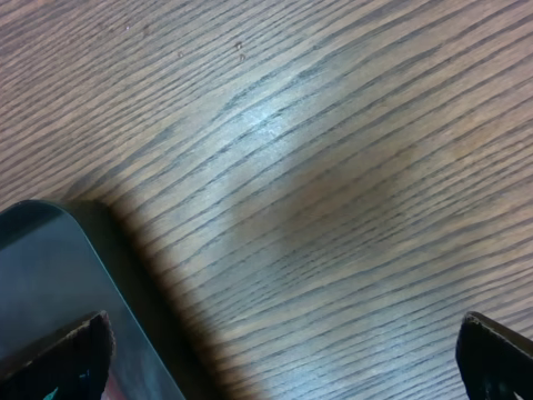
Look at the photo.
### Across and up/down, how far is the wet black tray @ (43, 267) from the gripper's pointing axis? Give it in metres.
Go 0.146 metres to the left and 0.057 metres down.

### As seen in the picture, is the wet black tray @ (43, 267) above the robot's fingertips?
Yes.

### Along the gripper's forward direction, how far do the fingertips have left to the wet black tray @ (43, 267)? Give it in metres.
0.107 metres from the fingertips.

